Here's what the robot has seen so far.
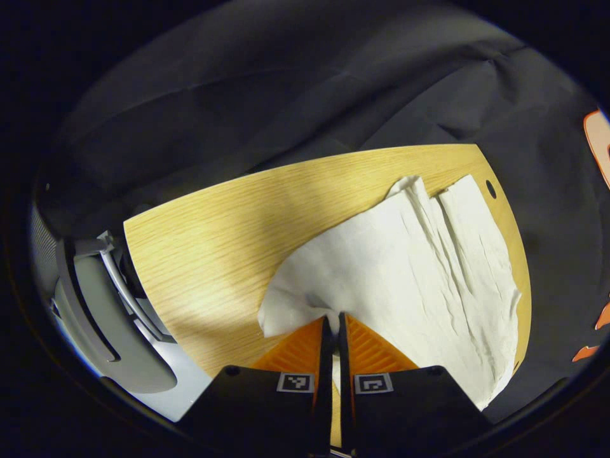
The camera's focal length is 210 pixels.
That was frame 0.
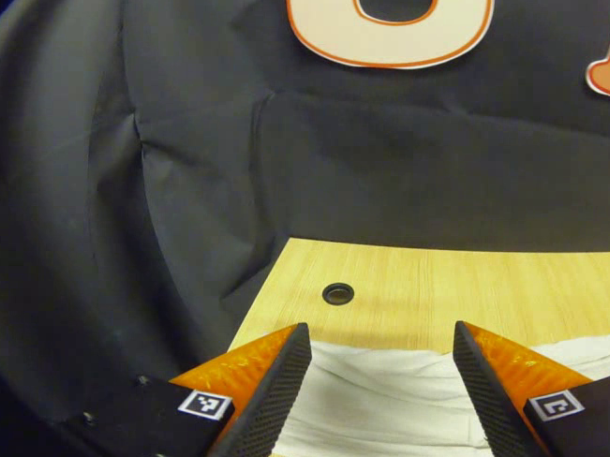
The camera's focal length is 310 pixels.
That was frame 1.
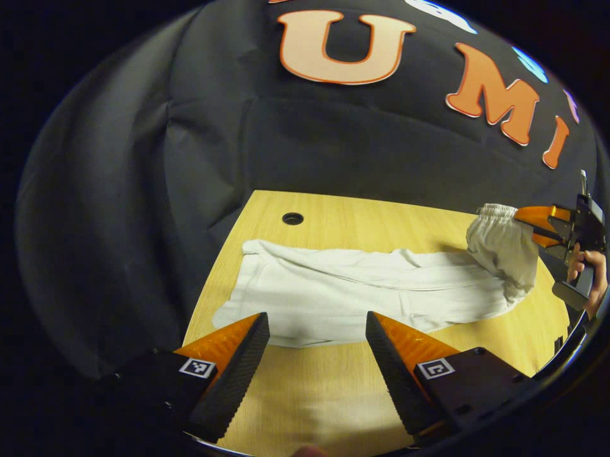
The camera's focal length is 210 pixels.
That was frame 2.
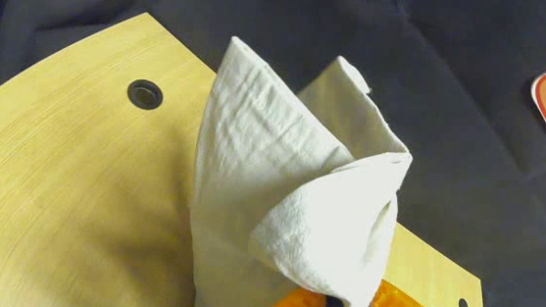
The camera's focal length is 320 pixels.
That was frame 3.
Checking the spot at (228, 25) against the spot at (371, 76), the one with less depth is the spot at (371, 76).
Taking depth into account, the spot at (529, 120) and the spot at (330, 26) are 327 millimetres apart.
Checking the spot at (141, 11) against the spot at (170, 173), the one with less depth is the spot at (170, 173).
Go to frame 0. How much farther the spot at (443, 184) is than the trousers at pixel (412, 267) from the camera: 78 millimetres.
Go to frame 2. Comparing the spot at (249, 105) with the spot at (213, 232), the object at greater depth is the spot at (213, 232).
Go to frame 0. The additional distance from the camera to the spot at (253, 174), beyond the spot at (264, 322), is 30 millimetres.
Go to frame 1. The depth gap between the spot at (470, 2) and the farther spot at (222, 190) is 335 millimetres.
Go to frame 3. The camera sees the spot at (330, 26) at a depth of 404 millimetres.
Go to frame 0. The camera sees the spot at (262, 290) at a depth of 137 millimetres.
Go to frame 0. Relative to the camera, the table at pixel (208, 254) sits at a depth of 131 millimetres.
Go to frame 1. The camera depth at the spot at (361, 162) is 484 millimetres.
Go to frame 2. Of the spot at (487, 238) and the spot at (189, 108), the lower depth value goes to the spot at (487, 238).
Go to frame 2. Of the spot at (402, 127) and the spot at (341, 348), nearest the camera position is the spot at (341, 348).
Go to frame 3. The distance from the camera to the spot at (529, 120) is 327 millimetres.
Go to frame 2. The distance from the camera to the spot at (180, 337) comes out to 655 millimetres.
